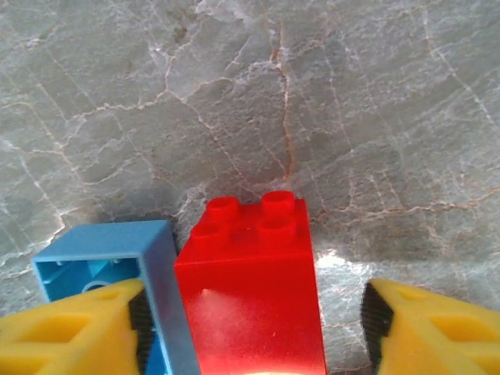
To withdraw sideways from the blue brick at (112, 252), should the gripper move to the left or to the right? Return JSON.
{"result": "right"}
To end up at the red brick at (250, 265), should the blue brick at (112, 252) be nudged left or right? Return JSON.
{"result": "right"}
For the gripper to back away from the red brick at (250, 265), is the correct image-space direction up or down? Return JSON.
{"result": "down"}
